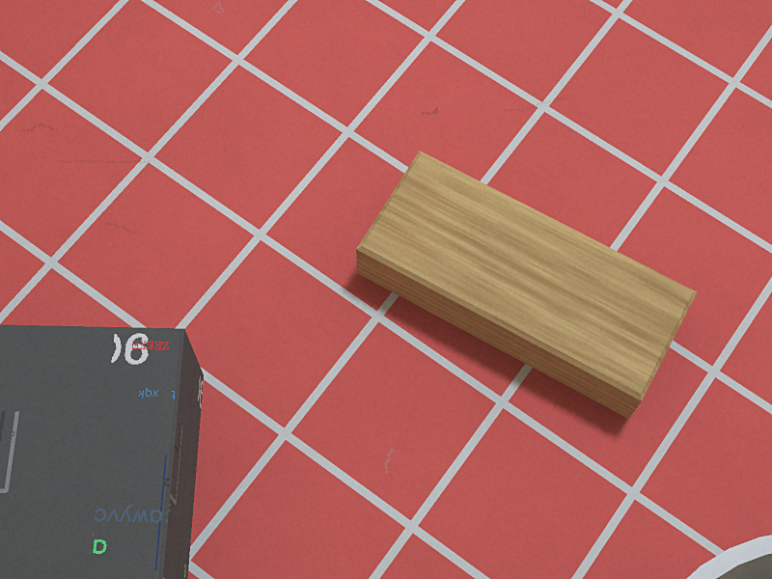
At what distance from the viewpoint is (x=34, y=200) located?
1.110ft

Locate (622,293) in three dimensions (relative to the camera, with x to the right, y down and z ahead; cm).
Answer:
(6.1, 0.1, 31.0)

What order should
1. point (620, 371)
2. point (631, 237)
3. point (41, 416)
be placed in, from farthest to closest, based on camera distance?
1. point (631, 237)
2. point (620, 371)
3. point (41, 416)

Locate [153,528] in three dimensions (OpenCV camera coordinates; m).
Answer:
(-0.052, 0.053, 0.267)

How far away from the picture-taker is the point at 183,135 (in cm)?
34.7

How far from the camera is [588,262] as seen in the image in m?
0.31

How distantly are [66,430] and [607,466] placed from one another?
0.448 feet

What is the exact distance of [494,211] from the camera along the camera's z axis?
318mm

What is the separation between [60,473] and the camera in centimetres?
27.1

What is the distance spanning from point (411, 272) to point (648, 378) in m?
0.07

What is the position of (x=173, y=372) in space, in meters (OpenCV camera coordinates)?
(-0.050, 0.019, 0.280)

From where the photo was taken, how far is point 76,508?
0.27 meters

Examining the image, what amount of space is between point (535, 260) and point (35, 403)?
0.13 meters

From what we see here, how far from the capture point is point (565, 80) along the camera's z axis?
0.35 m

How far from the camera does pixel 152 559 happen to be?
0.26 meters

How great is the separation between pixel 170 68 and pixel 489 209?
4.24 inches

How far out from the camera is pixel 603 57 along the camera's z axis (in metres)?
0.36

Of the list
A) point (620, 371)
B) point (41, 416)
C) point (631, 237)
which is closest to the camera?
point (41, 416)

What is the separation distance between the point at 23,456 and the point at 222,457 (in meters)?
0.06

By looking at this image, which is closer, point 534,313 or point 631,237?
point 534,313

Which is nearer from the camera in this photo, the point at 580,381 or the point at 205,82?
the point at 580,381

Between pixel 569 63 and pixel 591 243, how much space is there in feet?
0.23

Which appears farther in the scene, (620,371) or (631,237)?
(631,237)
